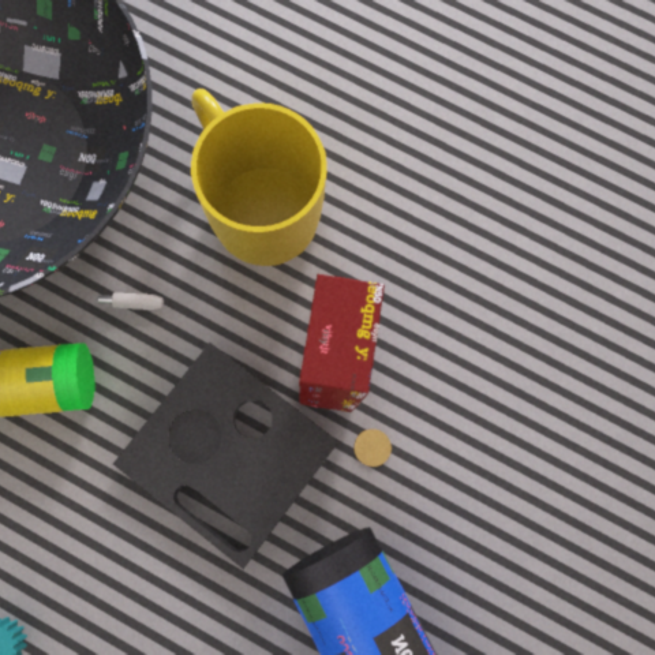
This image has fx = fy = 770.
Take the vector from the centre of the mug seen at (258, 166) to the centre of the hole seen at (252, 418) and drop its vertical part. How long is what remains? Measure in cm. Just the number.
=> 14.2
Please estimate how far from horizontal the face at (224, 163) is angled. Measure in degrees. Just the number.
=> 88
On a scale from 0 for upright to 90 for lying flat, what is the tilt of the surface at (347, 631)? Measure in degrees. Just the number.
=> 72
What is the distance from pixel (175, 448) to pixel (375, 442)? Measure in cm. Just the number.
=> 13.1
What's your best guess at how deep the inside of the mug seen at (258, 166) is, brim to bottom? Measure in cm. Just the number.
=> 8.7
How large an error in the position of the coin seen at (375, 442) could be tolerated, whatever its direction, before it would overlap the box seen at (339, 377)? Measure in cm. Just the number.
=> 1.4
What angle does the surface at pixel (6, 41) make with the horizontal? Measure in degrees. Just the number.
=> 42
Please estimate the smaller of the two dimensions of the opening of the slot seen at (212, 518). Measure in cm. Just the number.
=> 1.5
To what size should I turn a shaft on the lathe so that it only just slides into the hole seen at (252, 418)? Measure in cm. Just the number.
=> 2.5
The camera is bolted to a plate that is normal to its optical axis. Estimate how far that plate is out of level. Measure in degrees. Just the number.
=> 10
